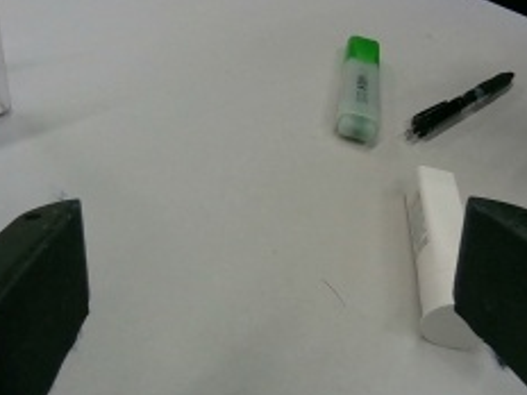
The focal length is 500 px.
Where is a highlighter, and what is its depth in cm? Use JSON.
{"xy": [360, 103], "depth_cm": 28.9}
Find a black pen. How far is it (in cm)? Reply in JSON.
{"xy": [448, 110], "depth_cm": 31.4}
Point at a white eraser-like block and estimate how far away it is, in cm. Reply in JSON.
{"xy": [437, 214], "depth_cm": 21.7}
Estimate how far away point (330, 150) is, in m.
0.28
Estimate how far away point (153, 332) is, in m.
0.17
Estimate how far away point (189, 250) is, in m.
0.20
